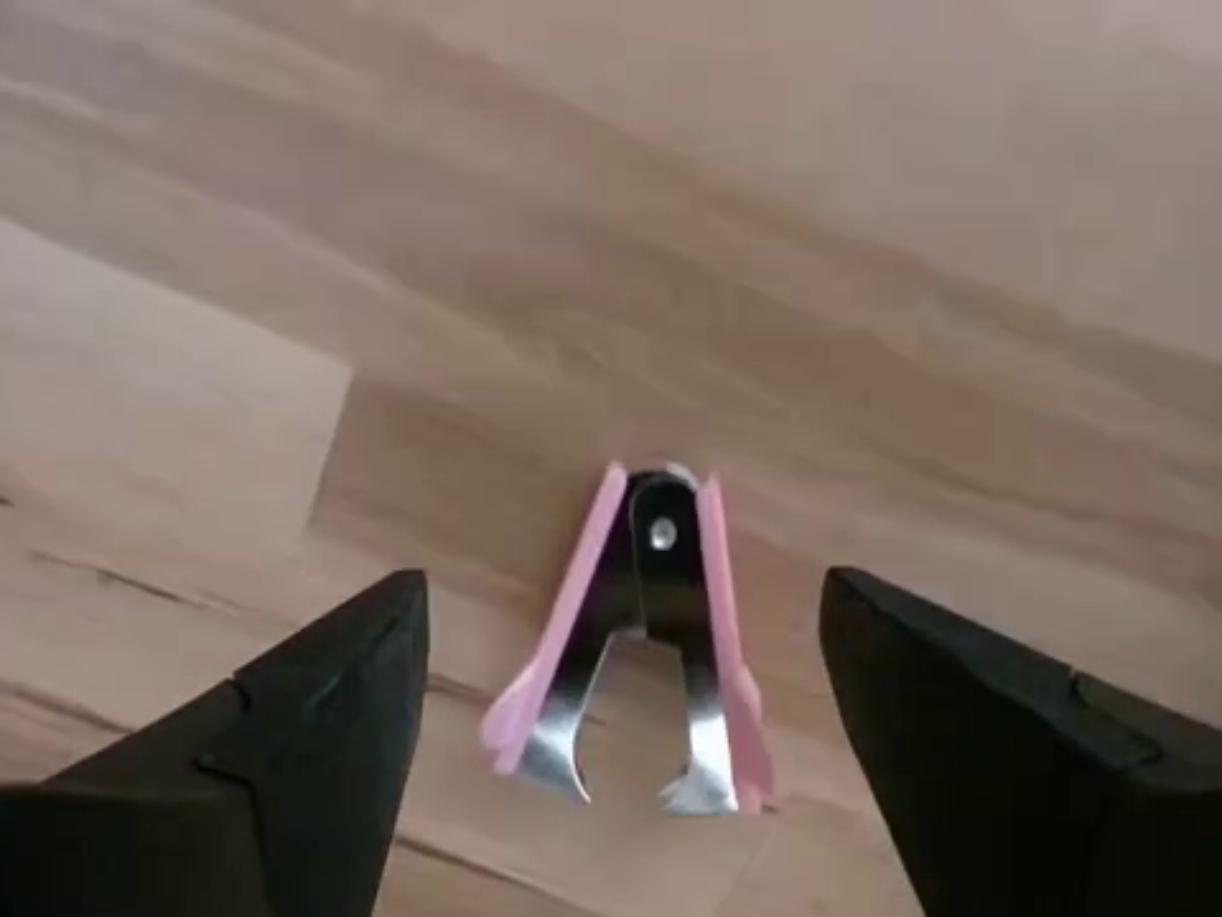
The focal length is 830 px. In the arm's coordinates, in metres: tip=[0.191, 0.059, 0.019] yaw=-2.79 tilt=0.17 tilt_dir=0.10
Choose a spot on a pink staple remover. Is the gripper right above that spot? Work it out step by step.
Pink staple remover: pixel (665, 592)
Going straight down, the gripper lands at: (652, 515)
Offset right in the image ≈ 0.003 m
Offset up in the image ≈ -0.013 m
Image right, in the arm's axes = (cos(yaw), sin(yaw)) = (cos(-2.79), sin(-2.79)) = (-0.939, -0.344)
Image up, in the arm's axes = (-sin(yaw), cos(yaw)) = (0.344, -0.939)
Move = offset right × image right + offset up × image up = 0.003 × (-0.939, -0.344) + (-0.013) × (0.344, -0.939) = (-0.007, 0.011) m
New position = tip + move = (0.191, 0.059) + (-0.007, 0.011) = (0.184, 0.070) m
Distance to move = √((-0.007)² + 0.011²) = 0.013 m
Lined up (within 0.02 m)? 0.013 < 0.02, so yes
